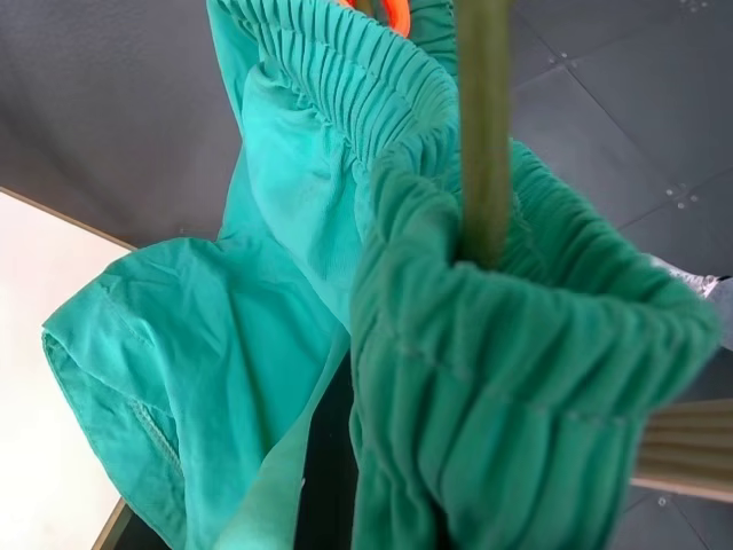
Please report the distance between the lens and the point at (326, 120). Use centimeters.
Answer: 12.8 cm
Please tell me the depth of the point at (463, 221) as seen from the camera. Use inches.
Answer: 2.4 in
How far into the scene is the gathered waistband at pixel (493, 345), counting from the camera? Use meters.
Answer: 0.052 m
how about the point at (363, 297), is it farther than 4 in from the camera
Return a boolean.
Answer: false
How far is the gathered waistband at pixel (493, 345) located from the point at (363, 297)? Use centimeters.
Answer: 1.9 cm
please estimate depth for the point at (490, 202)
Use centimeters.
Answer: 5.9 cm
